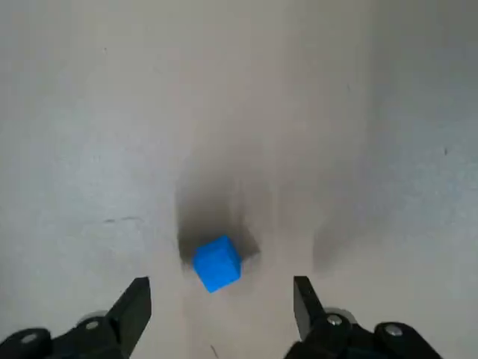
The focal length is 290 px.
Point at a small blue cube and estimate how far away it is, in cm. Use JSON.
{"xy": [216, 261], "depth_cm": 15.4}
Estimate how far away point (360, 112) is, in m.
0.151
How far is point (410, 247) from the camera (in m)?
0.166
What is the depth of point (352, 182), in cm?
15.9
